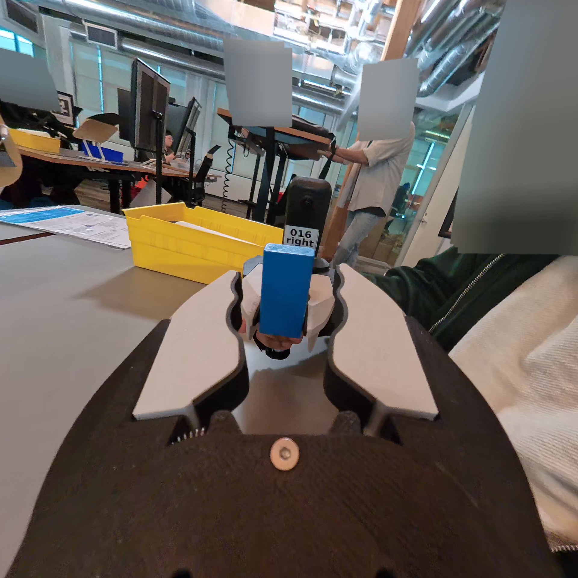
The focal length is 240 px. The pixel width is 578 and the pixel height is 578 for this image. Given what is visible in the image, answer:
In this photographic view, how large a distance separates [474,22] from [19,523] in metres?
3.876

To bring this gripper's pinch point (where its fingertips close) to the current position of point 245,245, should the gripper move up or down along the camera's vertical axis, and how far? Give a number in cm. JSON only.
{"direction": "up", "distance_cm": 6.4}

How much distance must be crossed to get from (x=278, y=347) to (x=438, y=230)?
3.717 meters

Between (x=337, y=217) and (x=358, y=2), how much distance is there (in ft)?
8.449

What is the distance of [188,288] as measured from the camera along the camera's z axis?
0.428 meters

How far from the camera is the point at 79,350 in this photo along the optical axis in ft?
0.832

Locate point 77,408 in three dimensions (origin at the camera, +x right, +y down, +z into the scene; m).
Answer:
(-0.175, 0.099, 0.200)

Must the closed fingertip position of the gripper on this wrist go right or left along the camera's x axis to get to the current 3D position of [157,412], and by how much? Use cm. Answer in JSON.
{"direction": "left", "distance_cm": 3.2}

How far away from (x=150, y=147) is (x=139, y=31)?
5342 millimetres

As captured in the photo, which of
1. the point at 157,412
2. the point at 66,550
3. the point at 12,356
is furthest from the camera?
the point at 12,356

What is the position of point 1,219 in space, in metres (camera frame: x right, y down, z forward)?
(-0.581, -0.140, 0.490)

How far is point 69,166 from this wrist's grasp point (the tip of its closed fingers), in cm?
261.1

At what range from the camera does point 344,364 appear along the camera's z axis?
74mm

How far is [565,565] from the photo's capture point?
15.0 cm

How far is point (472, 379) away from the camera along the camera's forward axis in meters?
0.255

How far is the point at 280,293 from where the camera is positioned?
0.501 feet

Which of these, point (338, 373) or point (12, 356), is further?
point (12, 356)

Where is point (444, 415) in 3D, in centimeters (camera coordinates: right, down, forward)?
(3.9, 3.2, 6.1)

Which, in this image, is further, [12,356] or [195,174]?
[195,174]

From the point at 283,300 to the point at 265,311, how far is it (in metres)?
0.015

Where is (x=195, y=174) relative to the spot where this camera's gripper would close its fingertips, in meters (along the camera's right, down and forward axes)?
(-1.501, -1.843, 3.767)

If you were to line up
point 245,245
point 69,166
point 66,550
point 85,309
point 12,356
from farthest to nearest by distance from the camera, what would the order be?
point 69,166 → point 245,245 → point 85,309 → point 12,356 → point 66,550

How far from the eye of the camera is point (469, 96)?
10.002ft

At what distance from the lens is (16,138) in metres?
1.822

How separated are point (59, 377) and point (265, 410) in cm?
19.1

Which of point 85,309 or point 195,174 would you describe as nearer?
point 85,309

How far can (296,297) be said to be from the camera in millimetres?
154
